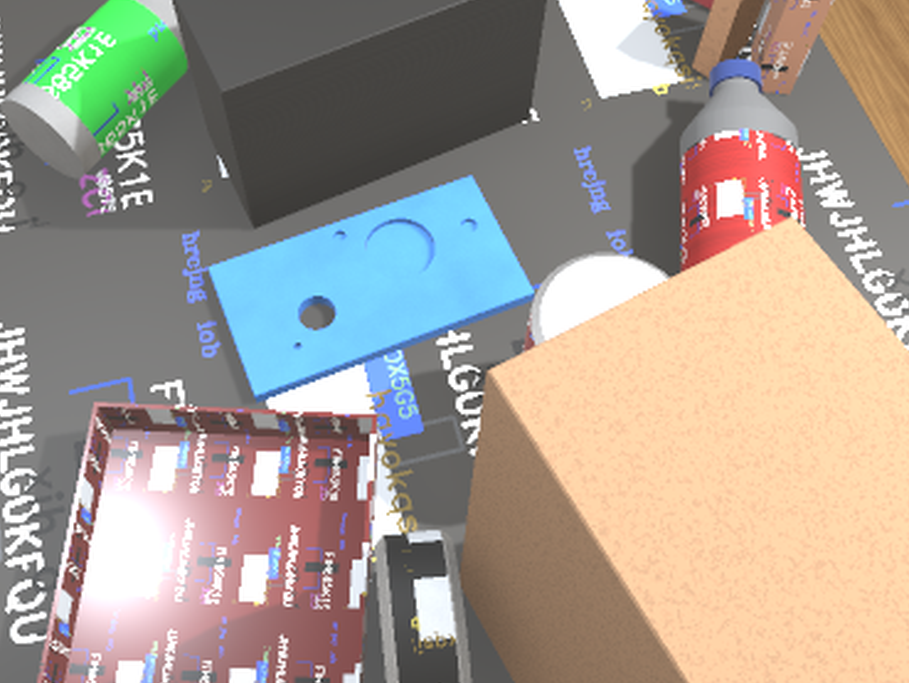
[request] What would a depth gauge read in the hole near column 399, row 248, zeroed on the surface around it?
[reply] 5 millimetres
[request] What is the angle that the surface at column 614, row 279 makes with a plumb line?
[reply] 90 deg
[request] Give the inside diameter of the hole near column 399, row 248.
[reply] 41 millimetres
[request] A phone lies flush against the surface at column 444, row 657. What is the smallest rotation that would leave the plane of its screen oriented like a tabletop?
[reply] 27 deg
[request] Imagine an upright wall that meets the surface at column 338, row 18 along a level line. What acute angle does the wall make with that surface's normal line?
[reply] 0 deg
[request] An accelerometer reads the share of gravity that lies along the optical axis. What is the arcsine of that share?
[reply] 64 deg
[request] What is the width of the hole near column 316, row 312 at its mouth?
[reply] 21 millimetres
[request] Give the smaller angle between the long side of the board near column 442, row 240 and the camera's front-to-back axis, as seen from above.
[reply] 63 deg
